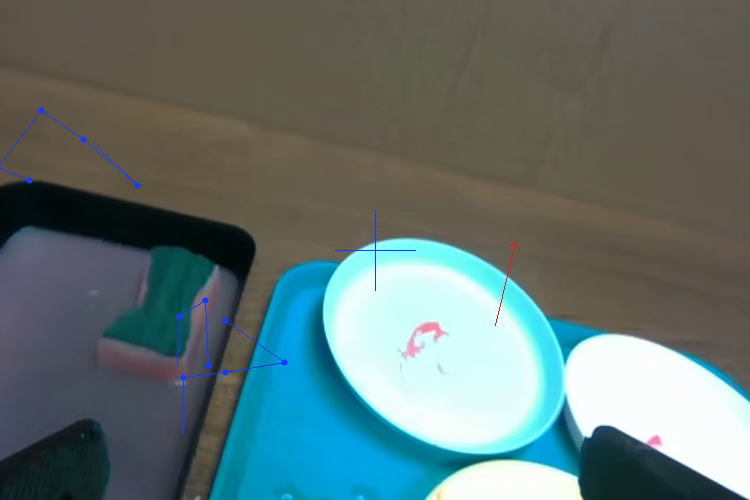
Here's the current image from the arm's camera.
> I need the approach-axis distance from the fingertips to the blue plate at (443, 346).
Around 244 mm forward.
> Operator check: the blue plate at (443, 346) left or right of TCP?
Confirmed: right.
